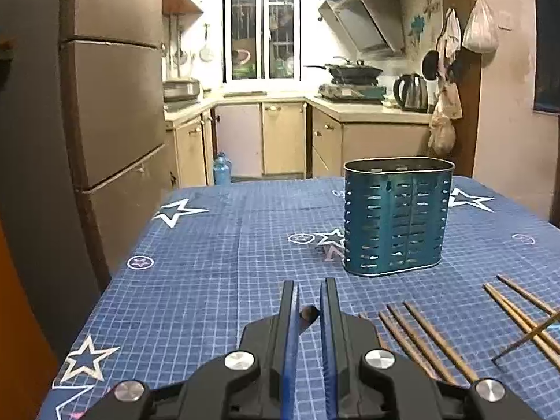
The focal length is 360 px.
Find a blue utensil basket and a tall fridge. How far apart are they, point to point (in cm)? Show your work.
Blue utensil basket: at (396, 201), depth ≈ 43.2 cm
Tall fridge: at (78, 207), depth ≈ 72.4 cm
Difference across the image ≈ 66.5 cm
Depth difference = 72.4 − 43.2 = 29.2 cm
Distance = √(difference across the image² + depth difference²) = √(66.5² + 29.2²) = 72.6 cm
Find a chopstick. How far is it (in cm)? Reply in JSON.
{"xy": [499, 298], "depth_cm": 39.0}
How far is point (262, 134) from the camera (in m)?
3.097
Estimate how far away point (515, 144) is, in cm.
153.7
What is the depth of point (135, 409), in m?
0.061
